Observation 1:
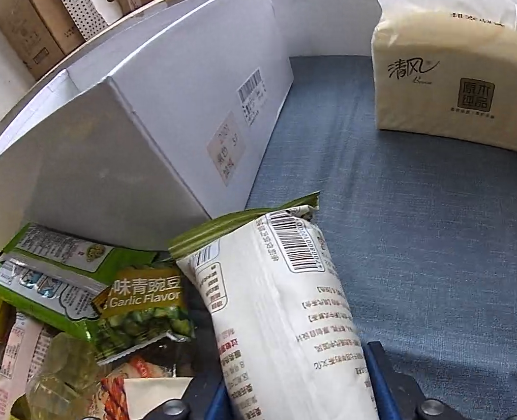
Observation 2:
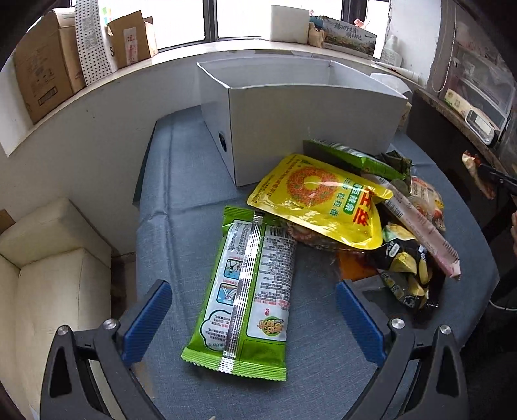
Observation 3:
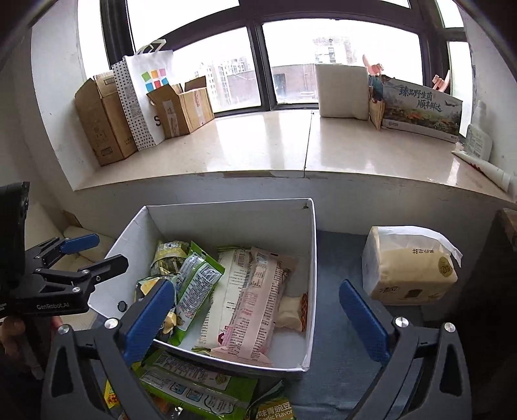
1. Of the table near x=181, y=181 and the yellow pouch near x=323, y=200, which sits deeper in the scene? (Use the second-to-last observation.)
The table
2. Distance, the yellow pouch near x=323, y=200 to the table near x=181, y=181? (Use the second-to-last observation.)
6.9 inches
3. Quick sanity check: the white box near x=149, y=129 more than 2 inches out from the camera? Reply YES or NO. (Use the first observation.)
YES
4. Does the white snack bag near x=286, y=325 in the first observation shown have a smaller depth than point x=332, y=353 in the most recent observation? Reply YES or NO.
YES
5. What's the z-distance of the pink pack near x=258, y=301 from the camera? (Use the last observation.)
8.9 inches
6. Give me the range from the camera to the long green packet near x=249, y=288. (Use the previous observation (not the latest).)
5.9 inches
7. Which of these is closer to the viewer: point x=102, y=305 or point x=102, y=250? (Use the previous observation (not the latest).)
Point x=102, y=305
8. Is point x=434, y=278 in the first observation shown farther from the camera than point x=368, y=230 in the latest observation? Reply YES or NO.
NO
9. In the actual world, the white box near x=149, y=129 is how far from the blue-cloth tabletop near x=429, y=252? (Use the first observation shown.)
5.2 inches
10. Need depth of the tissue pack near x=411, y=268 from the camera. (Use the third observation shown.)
7.2 inches
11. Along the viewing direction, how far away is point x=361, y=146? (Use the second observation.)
9.9 inches
